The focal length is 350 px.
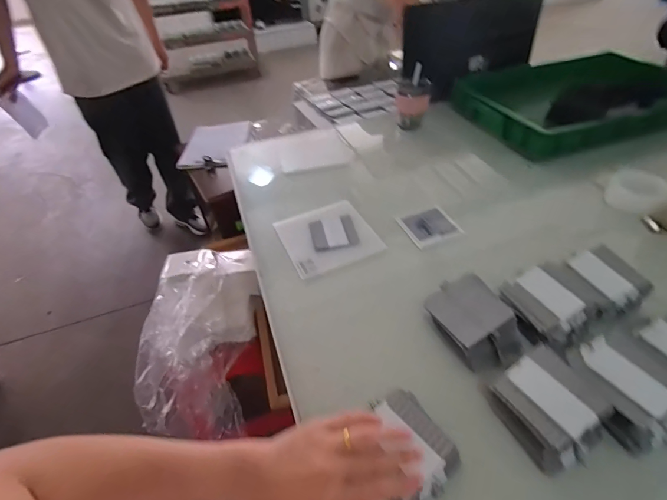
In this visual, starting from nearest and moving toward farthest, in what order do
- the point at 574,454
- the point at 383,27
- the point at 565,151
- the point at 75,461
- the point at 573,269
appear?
the point at 75,461, the point at 574,454, the point at 573,269, the point at 565,151, the point at 383,27

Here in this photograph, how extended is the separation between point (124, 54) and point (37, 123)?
0.43 m

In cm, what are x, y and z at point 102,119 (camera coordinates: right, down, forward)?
(-98.5, -55.4, 148.4)

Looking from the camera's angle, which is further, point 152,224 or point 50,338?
point 152,224

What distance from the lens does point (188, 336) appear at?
2.164 ft

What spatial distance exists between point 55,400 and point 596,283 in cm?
194.4

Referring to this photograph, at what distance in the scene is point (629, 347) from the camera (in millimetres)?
413

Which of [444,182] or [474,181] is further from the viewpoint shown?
[444,182]

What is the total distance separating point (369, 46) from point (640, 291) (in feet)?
4.73

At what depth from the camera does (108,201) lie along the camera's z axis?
201.1 centimetres

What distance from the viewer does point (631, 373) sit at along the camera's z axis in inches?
15.23

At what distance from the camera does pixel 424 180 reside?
3.433ft

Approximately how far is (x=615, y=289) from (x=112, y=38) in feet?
5.58

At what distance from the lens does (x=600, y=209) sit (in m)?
0.67

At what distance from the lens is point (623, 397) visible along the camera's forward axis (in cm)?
37.6

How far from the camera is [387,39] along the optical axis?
5.018 ft

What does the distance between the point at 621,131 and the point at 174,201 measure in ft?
6.09

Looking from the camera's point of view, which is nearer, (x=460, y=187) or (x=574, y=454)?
(x=574, y=454)

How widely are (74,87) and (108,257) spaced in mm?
829

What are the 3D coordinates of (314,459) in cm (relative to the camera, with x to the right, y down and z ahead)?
(-1.7, 18.6, 30.9)

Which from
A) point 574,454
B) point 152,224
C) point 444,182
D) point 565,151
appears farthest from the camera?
point 152,224

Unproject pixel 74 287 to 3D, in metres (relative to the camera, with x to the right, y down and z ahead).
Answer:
(-1.260, 0.182, 1.691)

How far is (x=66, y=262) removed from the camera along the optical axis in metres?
1.81
